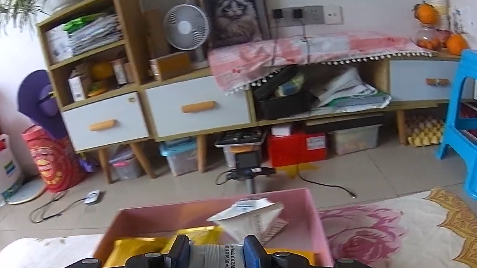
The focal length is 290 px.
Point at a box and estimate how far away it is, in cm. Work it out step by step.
Pixel: (297, 148)
Opposite edges: (295, 132), (299, 163)
Span in the image = sqrt((299 - 295)^2 + (163 - 132)^2) = 31 px
Physical span ≈ 12.2 cm
Depth = focal length * physical span / span in the image = 290 * 12.2 / 31 = 114.1 cm
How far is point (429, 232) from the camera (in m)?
0.277
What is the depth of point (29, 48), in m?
1.197
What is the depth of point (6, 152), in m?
1.347
